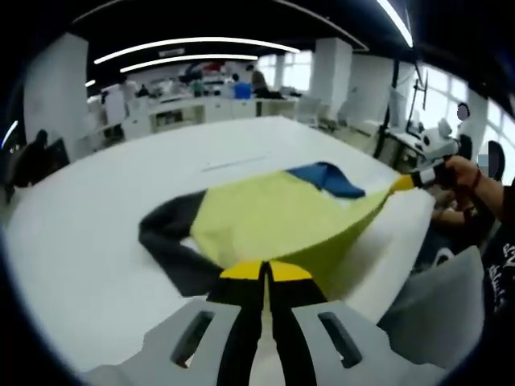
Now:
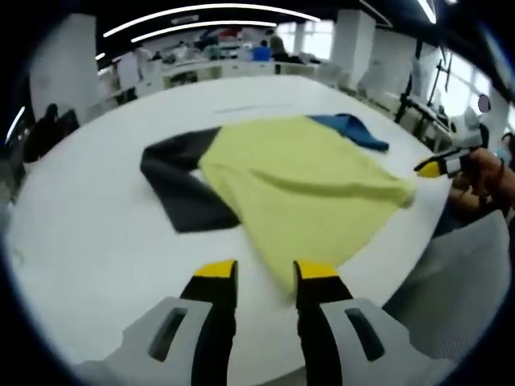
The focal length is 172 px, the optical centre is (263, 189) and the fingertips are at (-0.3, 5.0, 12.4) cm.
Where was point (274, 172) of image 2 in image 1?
[258, 238]
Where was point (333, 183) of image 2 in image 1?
[313, 244]
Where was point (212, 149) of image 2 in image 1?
[200, 214]
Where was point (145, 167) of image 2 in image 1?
[143, 241]
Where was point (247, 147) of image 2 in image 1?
[232, 213]
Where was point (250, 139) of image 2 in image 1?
[234, 203]
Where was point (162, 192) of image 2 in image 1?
[163, 262]
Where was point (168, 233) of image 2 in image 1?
[172, 297]
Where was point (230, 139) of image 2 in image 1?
[217, 202]
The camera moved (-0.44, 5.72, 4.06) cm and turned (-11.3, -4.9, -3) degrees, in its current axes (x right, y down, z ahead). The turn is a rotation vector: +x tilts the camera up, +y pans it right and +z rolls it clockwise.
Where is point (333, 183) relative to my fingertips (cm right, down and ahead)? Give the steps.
Match in image 1: (313, 244)
Lens distortion: too large to triangulate
Depth by eye ≈ 25.7 cm
Right of the camera ≈ 11.1 cm
Down from the camera ≈ -0.9 cm
From the fingertips = (right, down, depth) - fingertips = (11.1, -0.9, 25.7) - (-0.3, 5.0, 12.4) = (11.4, -5.9, 13.3) cm
If I closed now, would that point be between the fingertips? no
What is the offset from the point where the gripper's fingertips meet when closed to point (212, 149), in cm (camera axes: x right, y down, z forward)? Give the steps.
Match in image 1: (200, 214)
Lens distortion: too large to triangulate
Depth by eye ≈ 30.9 cm
Right of the camera ≈ -9.8 cm
Down from the camera ≈ -7.6 cm
From the fingertips = (right, down, depth) - fingertips = (-9.8, -7.6, 30.9) - (-0.3, 5.0, 12.4) = (-9.5, -12.6, 18.5) cm
If I closed now, would that point be between the fingertips? no
